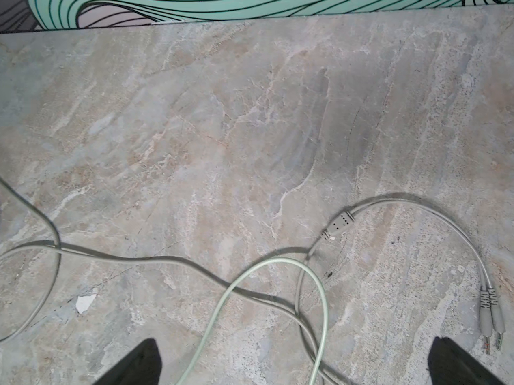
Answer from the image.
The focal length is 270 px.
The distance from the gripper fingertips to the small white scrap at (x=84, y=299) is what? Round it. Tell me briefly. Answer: Looks like 0.27 meters.
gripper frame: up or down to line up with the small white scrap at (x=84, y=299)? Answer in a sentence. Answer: Go down.
